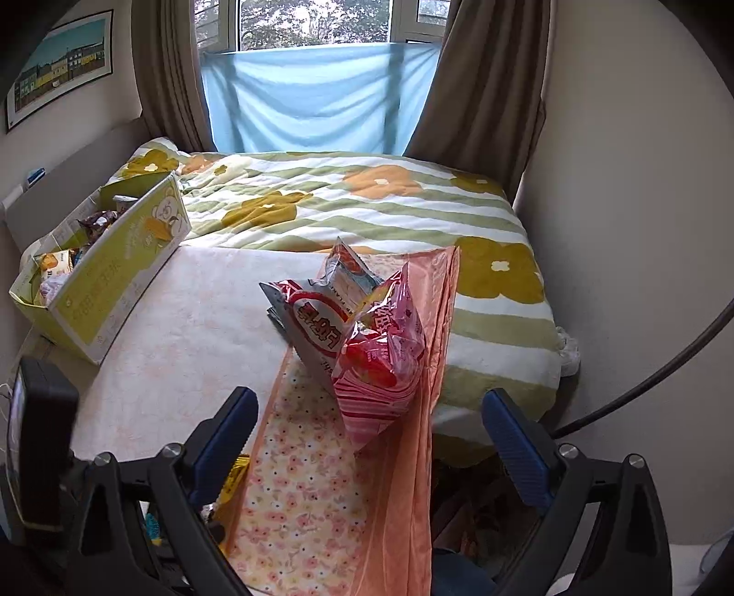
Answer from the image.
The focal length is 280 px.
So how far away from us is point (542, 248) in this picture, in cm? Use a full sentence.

From where the picture was taken, point (542, 248) is about 87.6 centimeters away.

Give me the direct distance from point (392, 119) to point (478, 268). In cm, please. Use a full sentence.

The vector from point (392, 119) to point (478, 268) has a length of 105.1 centimeters.

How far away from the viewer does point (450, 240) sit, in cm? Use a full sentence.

Looking through the camera, point (450, 240) is about 71.8 centimeters away.

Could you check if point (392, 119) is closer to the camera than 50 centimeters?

no

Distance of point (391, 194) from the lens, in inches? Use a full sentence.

Along the camera's viewing axis, point (391, 194) is 34.9 inches out.

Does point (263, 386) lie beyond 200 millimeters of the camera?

yes

